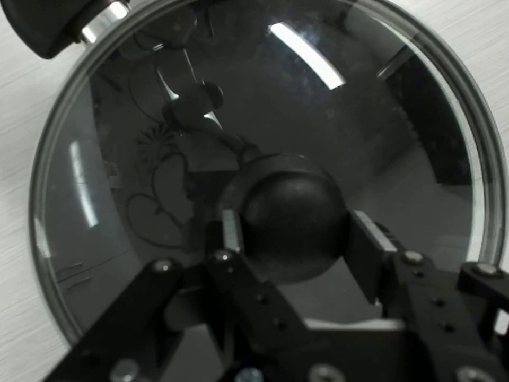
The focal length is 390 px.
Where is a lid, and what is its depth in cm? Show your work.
Pixel: (220, 84)
Edges: (31, 186), (484, 102)
Span in pixels = √((484 - 31)² + (186 - 102)²) = 461 px
Actual span ≈ 24.4 cm
Depth = focal length × actual span / span in pixels = 390 × 24.4 / 461 = 20.6 cm
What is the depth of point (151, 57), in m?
0.205
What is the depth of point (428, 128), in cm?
21.1
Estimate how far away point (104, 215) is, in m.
0.207
